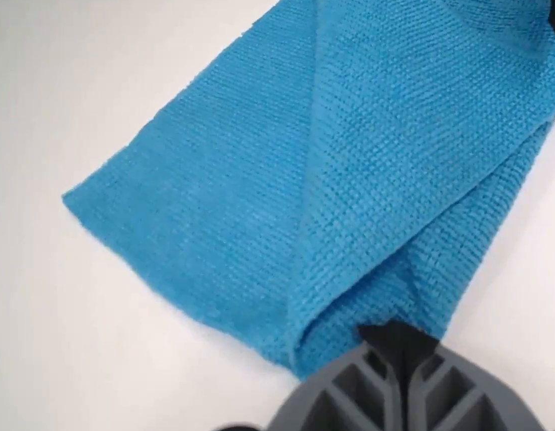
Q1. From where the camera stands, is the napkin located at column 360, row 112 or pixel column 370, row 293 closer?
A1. pixel column 370, row 293

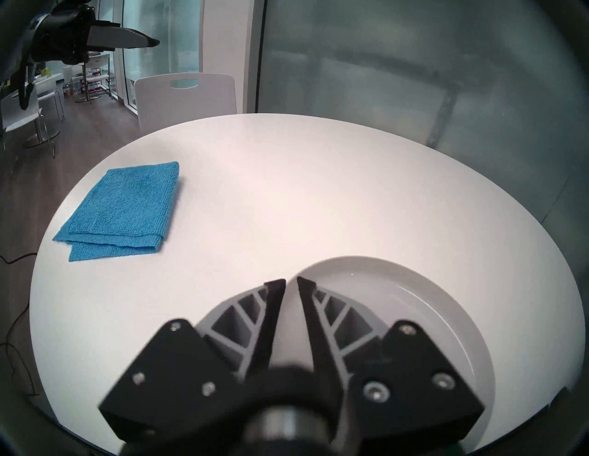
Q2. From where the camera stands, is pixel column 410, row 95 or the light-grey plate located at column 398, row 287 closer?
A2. light-grey plate located at column 398, row 287

